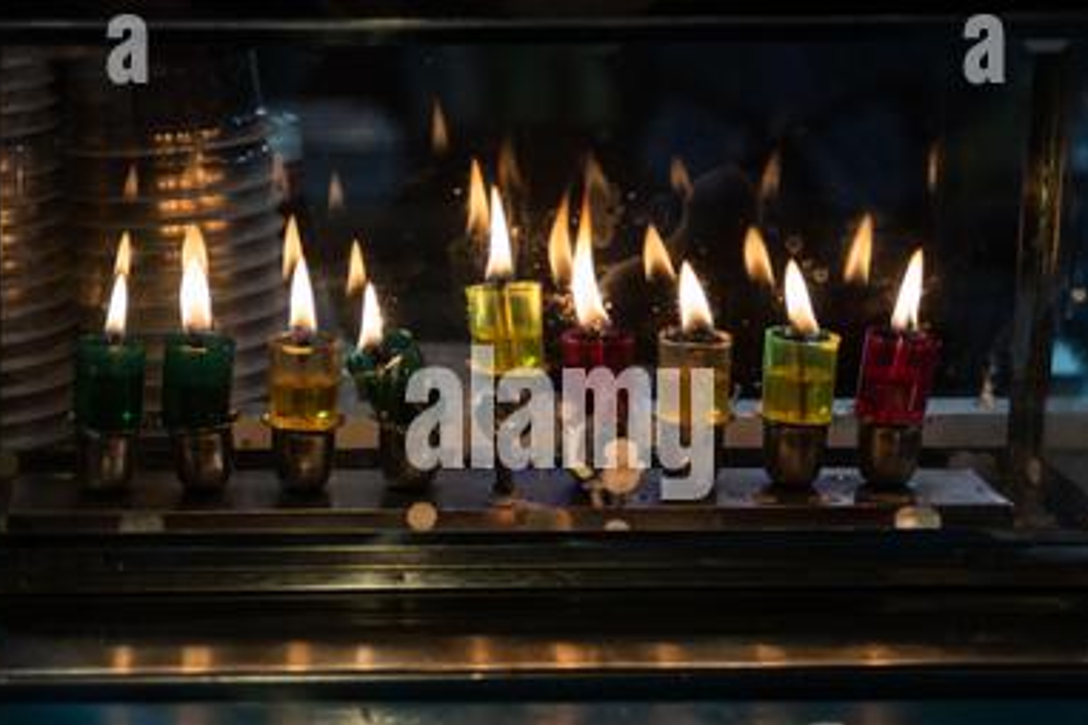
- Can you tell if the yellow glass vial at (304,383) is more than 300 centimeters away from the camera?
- No.
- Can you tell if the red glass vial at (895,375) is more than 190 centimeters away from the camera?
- No.
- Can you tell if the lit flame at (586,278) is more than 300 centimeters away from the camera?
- No.
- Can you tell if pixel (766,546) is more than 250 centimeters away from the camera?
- No.
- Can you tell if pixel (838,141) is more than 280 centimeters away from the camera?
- No.
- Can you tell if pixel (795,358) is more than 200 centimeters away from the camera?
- No.
